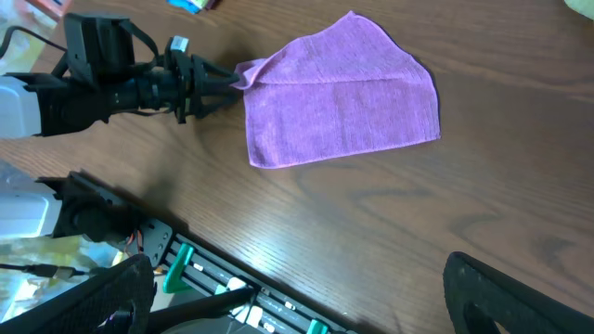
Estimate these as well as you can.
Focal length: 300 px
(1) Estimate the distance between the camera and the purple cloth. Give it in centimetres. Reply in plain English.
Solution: Somewhere near 48.0 centimetres.
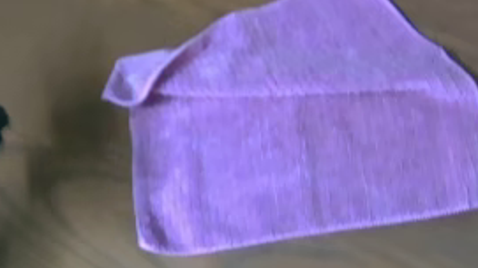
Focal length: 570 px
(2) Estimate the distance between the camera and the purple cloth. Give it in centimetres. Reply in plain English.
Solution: Somewhere near 48.9 centimetres.
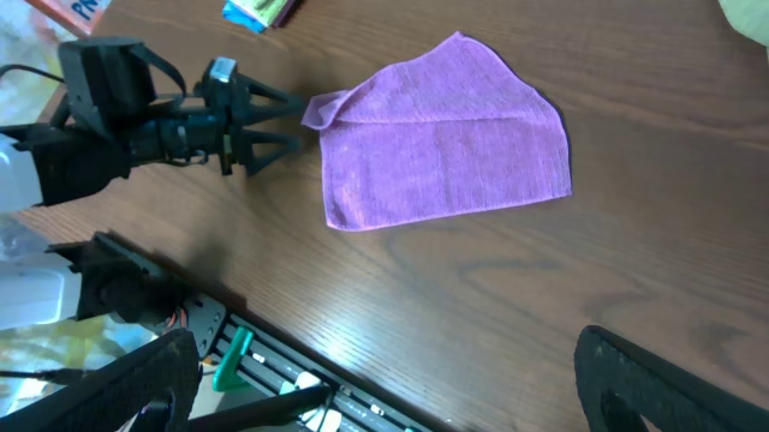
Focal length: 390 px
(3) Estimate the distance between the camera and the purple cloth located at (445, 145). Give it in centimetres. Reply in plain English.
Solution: Somewhere near 48.5 centimetres.
